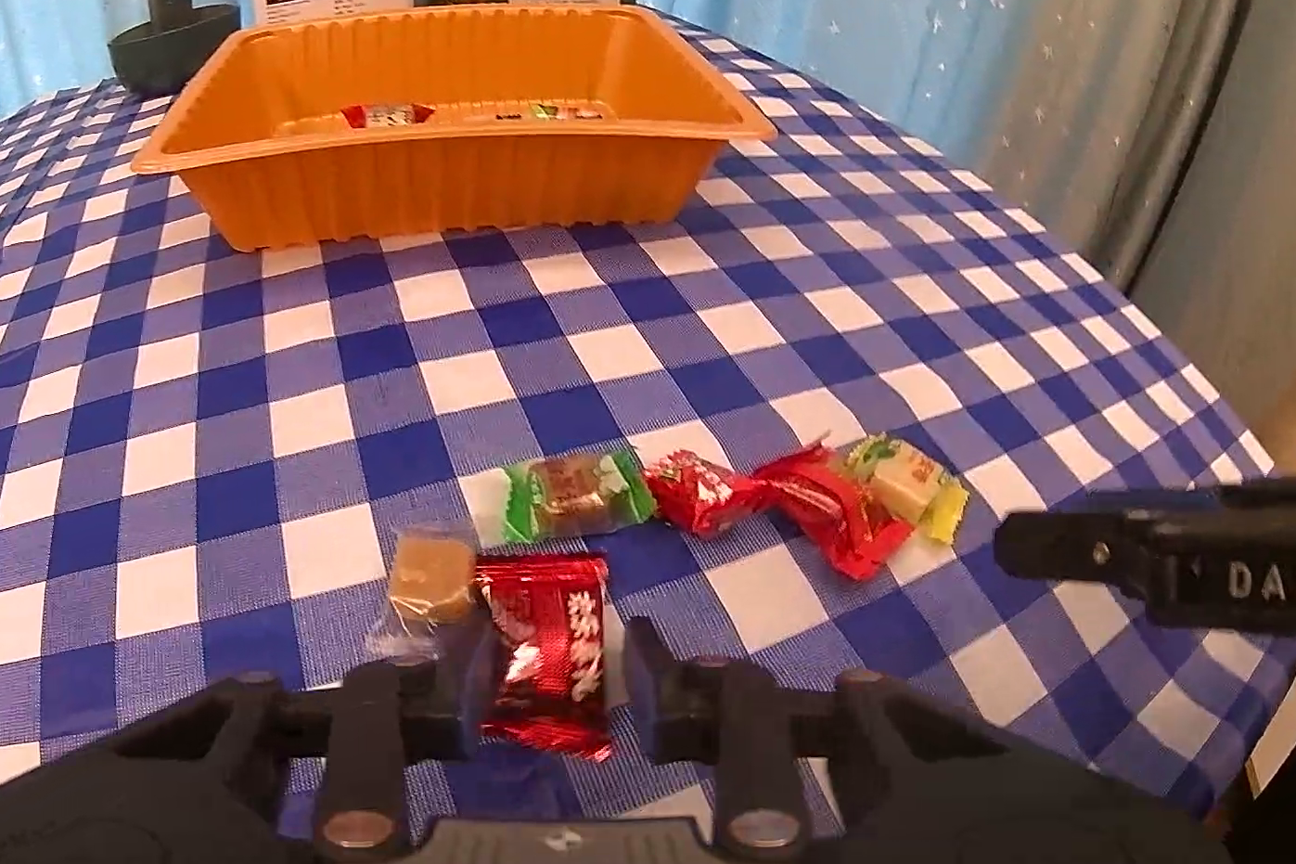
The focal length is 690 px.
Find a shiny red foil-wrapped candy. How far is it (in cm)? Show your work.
Pixel: (546, 651)
Edges: (540, 555), (544, 750)
Size in pixels = √((544 - 540)² + (750 - 555)²) = 195 px
Physical size ≈ 4.4 cm
Distance = focal length · physical size / size in pixels = 690 · 4.4 / 195 = 15.6 cm
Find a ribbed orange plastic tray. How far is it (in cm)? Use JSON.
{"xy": [433, 182], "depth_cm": 27.2}
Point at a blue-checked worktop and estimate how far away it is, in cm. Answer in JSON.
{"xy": [674, 321], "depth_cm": 26.7}
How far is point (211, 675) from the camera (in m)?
0.161
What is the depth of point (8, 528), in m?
0.183
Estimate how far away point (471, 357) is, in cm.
24.6
